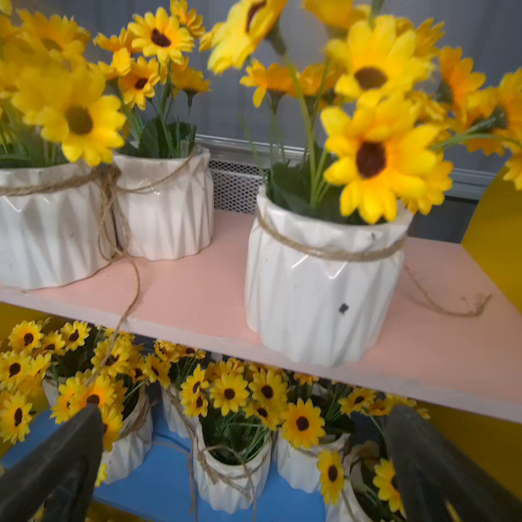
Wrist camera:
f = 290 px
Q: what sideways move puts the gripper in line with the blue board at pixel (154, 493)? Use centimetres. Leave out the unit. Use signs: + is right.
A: -11.3
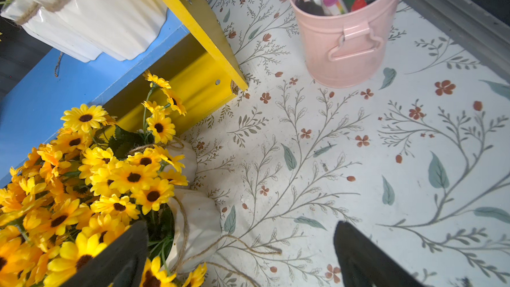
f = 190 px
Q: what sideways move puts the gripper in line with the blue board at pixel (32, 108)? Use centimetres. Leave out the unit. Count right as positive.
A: -33.8
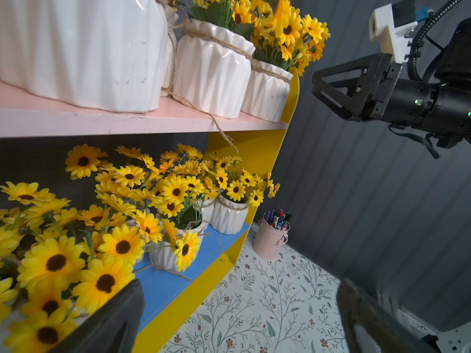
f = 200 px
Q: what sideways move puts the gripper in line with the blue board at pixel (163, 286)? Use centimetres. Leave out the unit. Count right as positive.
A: -12.2
